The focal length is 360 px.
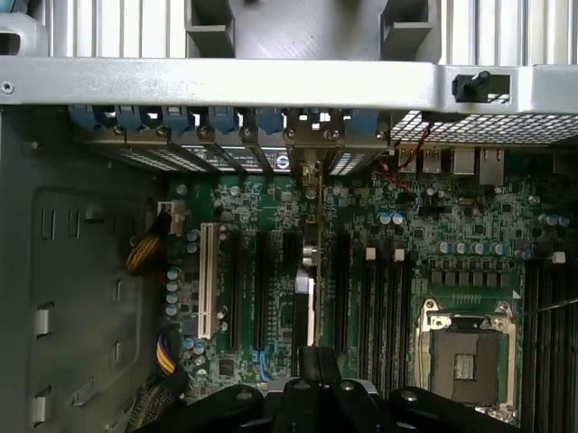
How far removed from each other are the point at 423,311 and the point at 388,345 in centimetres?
3.6

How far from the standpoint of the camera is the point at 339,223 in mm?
274

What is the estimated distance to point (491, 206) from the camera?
271 mm

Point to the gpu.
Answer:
(309, 279)

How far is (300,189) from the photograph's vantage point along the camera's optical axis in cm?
27.6

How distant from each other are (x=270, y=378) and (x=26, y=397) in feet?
0.543

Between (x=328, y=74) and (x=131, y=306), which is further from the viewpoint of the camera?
(x=131, y=306)

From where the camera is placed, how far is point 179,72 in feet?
0.404

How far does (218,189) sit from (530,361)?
10.80 inches

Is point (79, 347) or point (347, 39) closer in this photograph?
point (79, 347)

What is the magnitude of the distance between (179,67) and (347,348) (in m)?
0.228

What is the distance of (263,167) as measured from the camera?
0.243 metres

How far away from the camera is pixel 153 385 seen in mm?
210

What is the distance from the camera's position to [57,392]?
165 mm

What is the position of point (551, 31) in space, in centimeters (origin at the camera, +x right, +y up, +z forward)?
(21.9, 15.8, 29.3)

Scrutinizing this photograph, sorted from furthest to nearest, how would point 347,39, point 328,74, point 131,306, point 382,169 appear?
point 347,39
point 382,169
point 131,306
point 328,74

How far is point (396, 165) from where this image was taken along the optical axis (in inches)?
10.30

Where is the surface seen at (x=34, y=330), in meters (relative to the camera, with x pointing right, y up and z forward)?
(-0.108, -0.047, 0.150)
